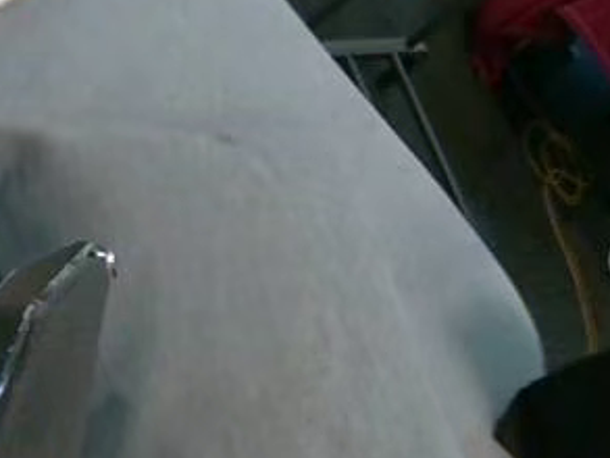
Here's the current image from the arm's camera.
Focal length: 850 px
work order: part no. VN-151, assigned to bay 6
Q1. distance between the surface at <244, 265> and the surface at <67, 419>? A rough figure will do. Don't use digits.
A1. Thirty-two centimetres.

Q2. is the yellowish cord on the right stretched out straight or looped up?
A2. it's looped up near the top, with a length trailing down from the loops.

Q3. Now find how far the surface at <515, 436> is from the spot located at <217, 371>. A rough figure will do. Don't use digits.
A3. Forty-four centimetres.

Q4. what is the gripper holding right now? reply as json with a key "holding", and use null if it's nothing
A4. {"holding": null}

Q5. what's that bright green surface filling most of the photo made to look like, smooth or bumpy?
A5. the big surface isn't bright green, it's a pale greyish white, and it looks mostly smooth.

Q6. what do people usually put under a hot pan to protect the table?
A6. a trivet or heat mat

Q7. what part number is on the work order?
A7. the part number is VN-151.

